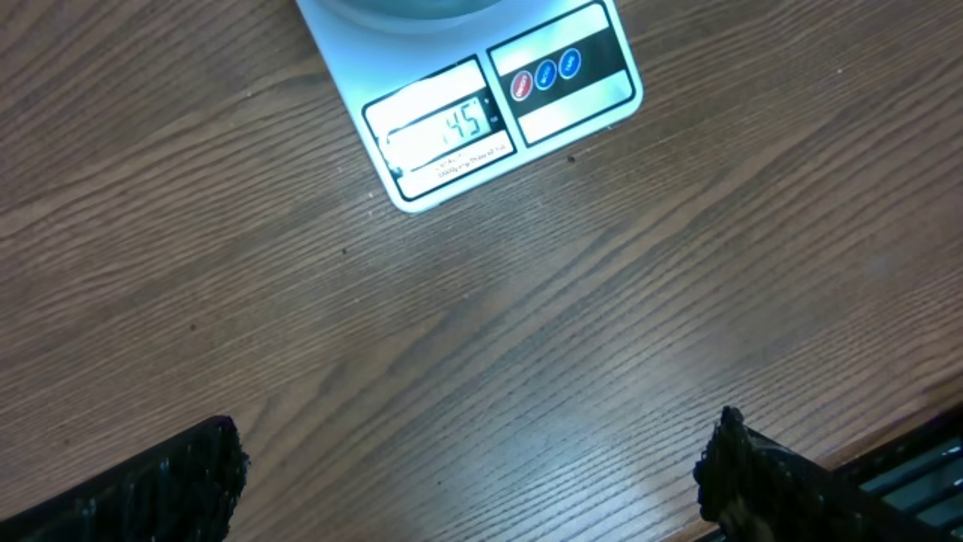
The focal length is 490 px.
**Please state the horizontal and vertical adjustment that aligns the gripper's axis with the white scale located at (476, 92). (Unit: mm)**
left 3, then up 44

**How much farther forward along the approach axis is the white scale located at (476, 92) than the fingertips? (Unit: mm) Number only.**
207

